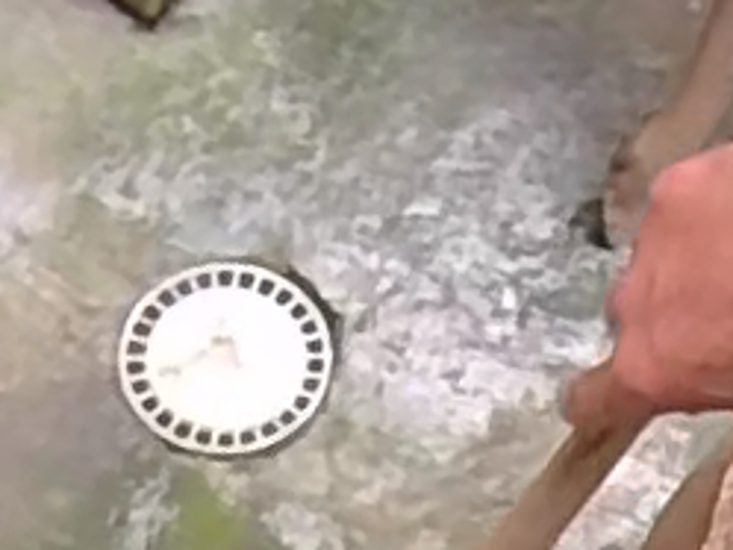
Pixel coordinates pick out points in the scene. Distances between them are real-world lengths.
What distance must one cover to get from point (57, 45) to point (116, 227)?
0.544 ft

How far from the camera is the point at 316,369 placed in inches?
52.01

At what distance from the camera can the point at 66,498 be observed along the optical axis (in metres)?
1.257

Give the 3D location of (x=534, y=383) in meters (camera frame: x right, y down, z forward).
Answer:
(0.126, 0.082, 1.293)

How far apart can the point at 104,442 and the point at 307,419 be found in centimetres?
15.7

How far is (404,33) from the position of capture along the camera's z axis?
141.0 centimetres

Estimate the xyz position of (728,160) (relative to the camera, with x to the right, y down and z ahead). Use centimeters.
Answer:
(10.1, -3.2, 49.1)

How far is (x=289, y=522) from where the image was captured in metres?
1.259

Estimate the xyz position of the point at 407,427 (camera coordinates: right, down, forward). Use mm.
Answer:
(31, 116, 1290)

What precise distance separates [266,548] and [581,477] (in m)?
0.717

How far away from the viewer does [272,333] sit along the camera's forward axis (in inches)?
52.64

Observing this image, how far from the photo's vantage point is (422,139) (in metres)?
1.379

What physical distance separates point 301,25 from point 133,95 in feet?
0.492

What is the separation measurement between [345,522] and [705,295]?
0.804 metres

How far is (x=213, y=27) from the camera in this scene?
1.408m

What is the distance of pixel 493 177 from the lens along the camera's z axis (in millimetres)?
1366

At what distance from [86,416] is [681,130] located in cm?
49.1

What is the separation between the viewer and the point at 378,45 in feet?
4.624
